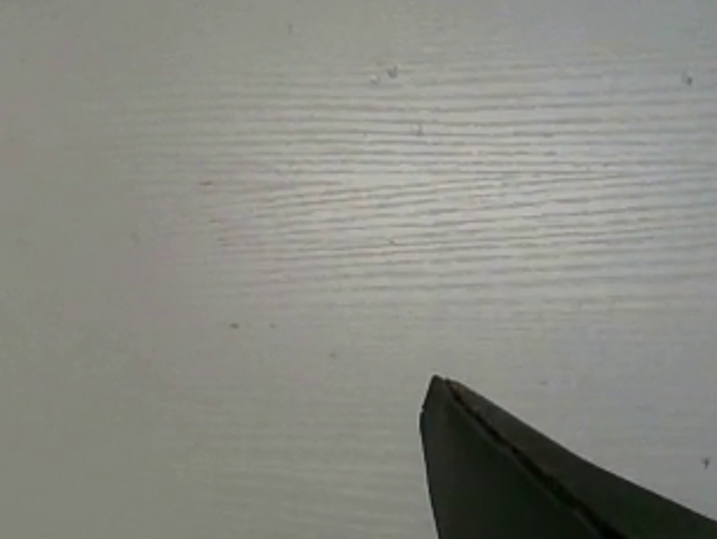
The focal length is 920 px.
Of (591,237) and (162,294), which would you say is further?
(162,294)

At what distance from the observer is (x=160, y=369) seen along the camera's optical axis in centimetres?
32.4

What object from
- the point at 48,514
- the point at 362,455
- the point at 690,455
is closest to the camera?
the point at 690,455

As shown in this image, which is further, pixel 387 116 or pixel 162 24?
pixel 162 24

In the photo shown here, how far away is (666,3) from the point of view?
0.990ft

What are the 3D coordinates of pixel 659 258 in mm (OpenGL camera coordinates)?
(89, 3, -293)

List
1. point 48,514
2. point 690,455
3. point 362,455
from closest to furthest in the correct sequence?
1. point 690,455
2. point 362,455
3. point 48,514

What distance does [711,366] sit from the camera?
0.938ft

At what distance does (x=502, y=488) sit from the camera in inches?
4.51

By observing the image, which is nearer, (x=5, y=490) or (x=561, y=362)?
(x=561, y=362)

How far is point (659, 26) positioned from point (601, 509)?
0.238 metres

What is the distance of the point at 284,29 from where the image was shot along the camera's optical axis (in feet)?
1.080

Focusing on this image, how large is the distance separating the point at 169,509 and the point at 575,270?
0.519ft

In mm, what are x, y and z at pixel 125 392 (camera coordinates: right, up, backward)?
(-85, -45, -326)

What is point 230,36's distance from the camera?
334 millimetres

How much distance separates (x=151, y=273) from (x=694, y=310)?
17.9cm

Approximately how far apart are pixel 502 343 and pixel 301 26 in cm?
13.0

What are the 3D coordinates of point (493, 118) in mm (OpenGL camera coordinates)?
(42, 49, -309)

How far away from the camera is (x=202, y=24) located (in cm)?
33.7

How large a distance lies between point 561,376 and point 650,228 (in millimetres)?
52

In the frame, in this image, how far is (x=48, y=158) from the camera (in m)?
0.345

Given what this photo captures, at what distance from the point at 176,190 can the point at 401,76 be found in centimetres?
8.9

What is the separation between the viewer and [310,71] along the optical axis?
1.067ft
